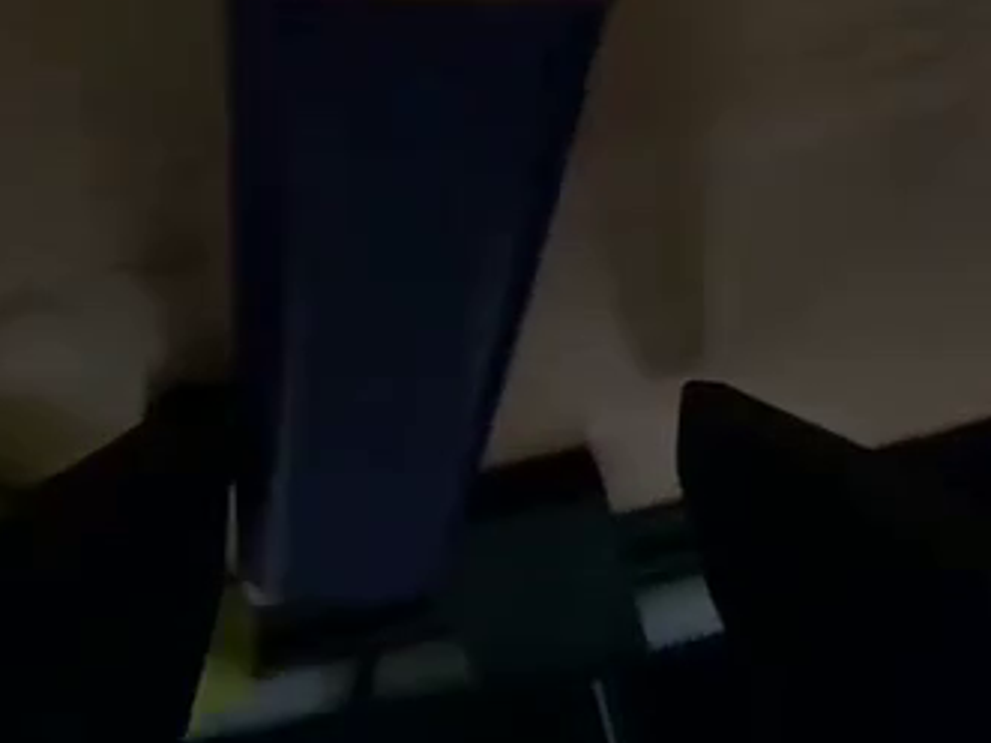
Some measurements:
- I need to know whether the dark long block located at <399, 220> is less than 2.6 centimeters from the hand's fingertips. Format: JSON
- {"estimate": false}
